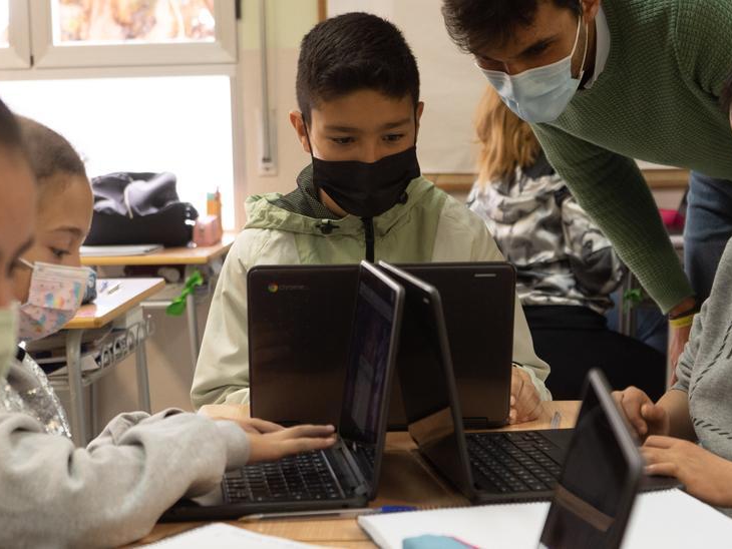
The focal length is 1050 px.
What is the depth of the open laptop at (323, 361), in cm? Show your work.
Edge pixels: (248, 352), (514, 349)
Actual size ≈ 35.2 cm
Apparent size = √((514 − 248)² + (352 − 349)²) = 266 px
Depth = focal length × actual size ÷ apparent size = 1050 × 35.2 ÷ 266 = 138.9 cm
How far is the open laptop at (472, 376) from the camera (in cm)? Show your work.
Edge pixels: (429, 264), (513, 502)
Actual size ≈ 29.2 cm
Apparent size = √((513 − 429)² + (502 − 264)²) = 252 px
Depth = focal length × actual size ÷ apparent size = 1050 × 29.2 ÷ 252 = 121.7 cm
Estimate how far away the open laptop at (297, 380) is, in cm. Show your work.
Edge pixels: (283, 265), (283, 512)
Actual size ≈ 28.8 cm
Apparent size = 512 − 265 = 247 px
Depth = focal length × actual size ÷ apparent size = 1050 × 28.8 ÷ 247 = 122.4 cm
